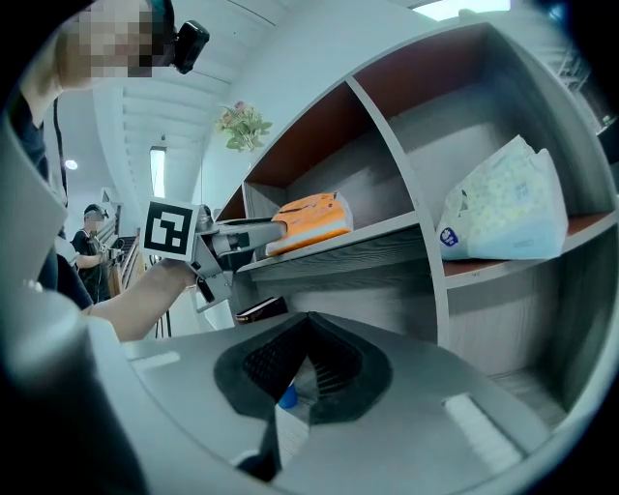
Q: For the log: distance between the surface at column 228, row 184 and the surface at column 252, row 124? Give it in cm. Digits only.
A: 49.2
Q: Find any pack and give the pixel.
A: column 309, row 221
